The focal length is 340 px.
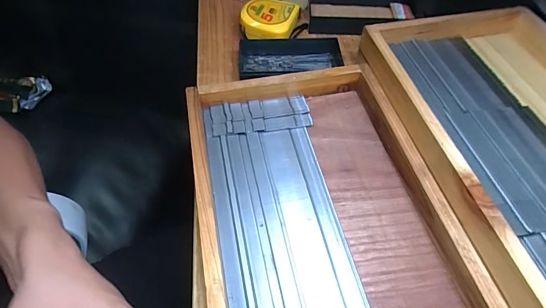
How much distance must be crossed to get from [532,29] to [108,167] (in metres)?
0.804

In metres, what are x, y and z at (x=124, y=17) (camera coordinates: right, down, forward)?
(-0.373, -0.342, 0.851)

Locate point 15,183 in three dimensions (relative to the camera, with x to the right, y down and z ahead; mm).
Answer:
(-211, 24, 278)

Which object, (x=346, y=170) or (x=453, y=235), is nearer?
(x=453, y=235)

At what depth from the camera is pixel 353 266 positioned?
27.2cm

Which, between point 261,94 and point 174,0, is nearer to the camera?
point 261,94

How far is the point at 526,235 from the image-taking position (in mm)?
249

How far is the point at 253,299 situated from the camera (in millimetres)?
255

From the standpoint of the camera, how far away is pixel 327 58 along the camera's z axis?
42.6 cm

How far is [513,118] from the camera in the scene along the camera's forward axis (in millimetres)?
321

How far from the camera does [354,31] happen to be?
1.508 feet

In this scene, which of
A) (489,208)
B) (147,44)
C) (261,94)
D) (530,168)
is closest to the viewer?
(489,208)

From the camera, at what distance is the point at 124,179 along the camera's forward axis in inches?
30.12

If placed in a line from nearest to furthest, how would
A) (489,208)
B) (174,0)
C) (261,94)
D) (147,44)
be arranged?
(489,208) < (261,94) < (174,0) < (147,44)

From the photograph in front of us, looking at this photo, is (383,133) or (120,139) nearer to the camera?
(383,133)

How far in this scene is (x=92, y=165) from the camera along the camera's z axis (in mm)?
792

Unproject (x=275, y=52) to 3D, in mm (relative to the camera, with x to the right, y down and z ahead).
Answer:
(4, -127, 424)

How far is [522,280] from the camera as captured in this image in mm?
219

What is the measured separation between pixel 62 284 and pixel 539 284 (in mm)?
302

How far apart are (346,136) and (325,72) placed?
0.075 meters

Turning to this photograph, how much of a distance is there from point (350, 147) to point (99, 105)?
0.769 metres

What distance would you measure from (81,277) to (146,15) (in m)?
0.758
